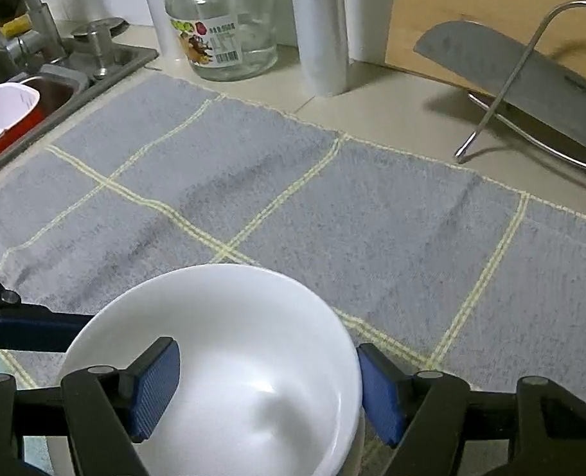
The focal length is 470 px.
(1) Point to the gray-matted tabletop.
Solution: [347, 211]
